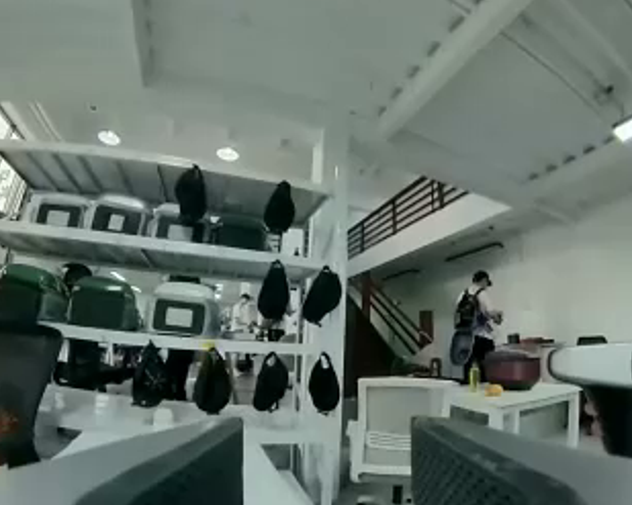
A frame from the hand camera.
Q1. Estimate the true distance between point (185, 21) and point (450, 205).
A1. 4.07 m.

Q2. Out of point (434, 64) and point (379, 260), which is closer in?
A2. Point (434, 64).

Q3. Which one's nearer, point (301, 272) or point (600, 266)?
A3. Point (301, 272).

